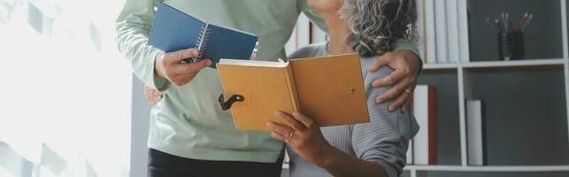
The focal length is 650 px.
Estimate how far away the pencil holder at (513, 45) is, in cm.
240.6
